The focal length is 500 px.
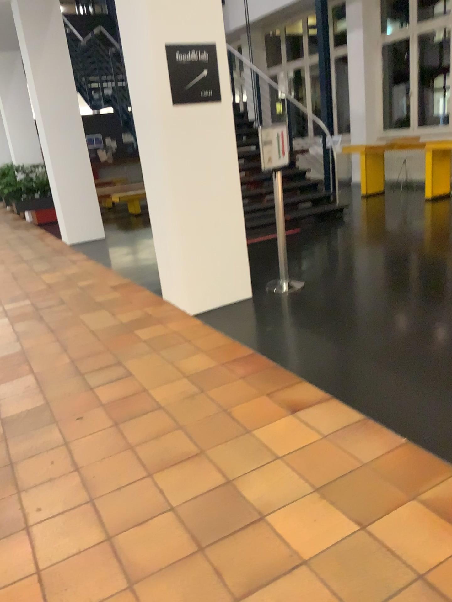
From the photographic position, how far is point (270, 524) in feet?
5.86

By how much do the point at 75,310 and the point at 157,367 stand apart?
61.9 inches

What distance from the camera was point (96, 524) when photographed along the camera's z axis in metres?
1.88

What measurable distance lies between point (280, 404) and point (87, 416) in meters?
1.03

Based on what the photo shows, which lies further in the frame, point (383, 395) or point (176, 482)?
point (383, 395)

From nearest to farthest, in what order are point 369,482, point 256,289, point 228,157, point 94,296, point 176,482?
1. point 369,482
2. point 176,482
3. point 228,157
4. point 256,289
5. point 94,296

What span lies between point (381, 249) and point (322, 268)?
71 centimetres

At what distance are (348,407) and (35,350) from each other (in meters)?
2.31

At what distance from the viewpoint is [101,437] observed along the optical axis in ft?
8.03

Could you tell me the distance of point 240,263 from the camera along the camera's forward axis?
4152mm

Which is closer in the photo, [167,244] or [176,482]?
[176,482]

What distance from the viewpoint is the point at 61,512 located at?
6.44 feet

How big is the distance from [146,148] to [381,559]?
3101 millimetres

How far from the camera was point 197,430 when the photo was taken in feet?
7.95

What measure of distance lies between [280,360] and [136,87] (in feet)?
7.42

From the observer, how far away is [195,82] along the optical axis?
360cm

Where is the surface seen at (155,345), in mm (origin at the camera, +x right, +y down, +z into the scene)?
(-481, 355, 3447)

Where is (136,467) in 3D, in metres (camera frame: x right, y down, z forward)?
(-0.39, 0.76, 2.18)

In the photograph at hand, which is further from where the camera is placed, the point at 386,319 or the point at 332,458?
the point at 386,319

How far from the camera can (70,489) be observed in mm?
2107

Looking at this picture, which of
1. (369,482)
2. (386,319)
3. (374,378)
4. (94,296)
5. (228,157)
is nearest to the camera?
(369,482)

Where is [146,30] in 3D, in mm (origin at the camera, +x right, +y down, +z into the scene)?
(-550, -1838, 3467)

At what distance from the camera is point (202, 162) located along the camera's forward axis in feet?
12.4
